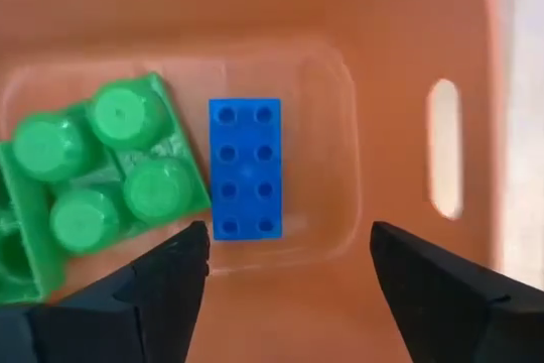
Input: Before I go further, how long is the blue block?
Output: Looks like 5.5 cm.
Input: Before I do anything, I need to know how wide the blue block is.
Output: Approximately 2.8 cm.
